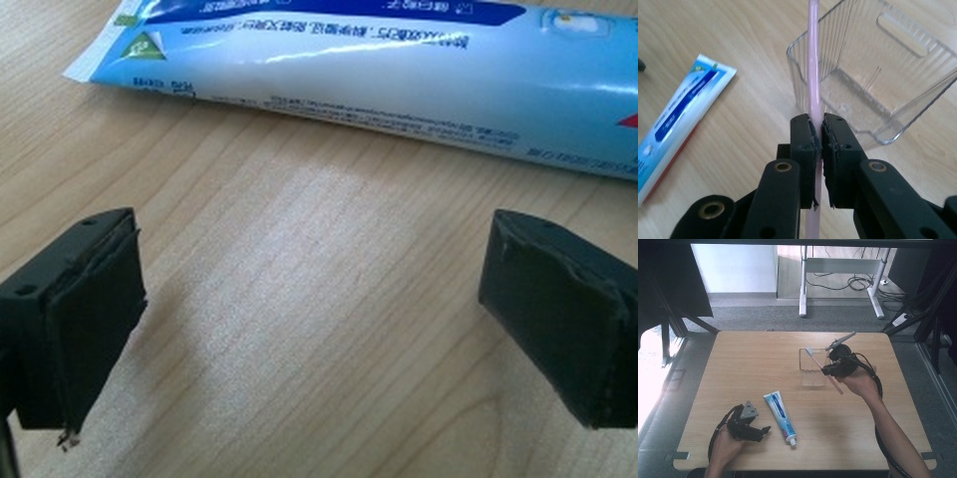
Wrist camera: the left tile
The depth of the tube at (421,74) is 11.0 cm.
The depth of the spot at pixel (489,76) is 10.7 cm.
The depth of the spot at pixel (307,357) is 10.7 cm.
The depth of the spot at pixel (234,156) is 12.9 cm.
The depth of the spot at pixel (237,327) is 10.9 cm.
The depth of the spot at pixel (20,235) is 11.5 cm.
